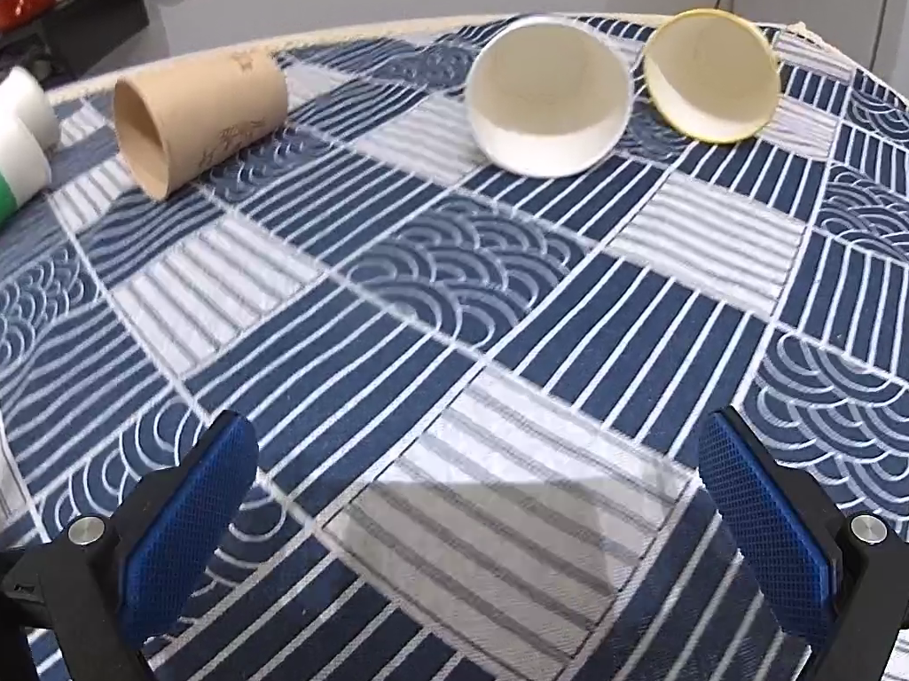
What gripper opening do I need for the white cup at (548, 98)? In millimeters, please.
76 mm
How far does the camera sit from the brown kraft cup at (198, 121)? In millimeters, please.
239 mm
Between the white cup at (548, 98) and the yellow-rimmed cup at (712, 85), how far is it? In millimeters, please.
101 mm
